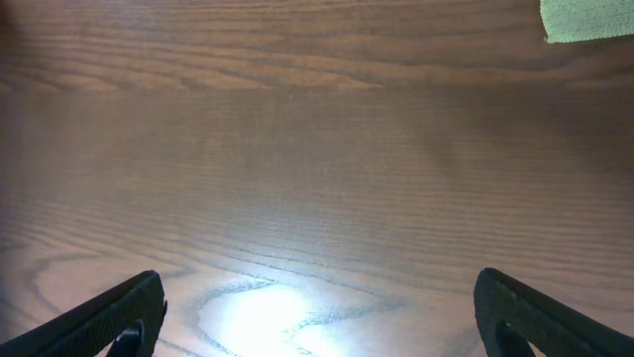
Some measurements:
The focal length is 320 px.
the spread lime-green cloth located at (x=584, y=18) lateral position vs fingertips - 206 mm right
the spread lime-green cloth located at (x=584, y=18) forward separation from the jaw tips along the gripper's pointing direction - 202 mm
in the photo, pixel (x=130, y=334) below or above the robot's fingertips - below
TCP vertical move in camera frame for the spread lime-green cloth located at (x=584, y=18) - up
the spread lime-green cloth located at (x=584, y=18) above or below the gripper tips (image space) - above
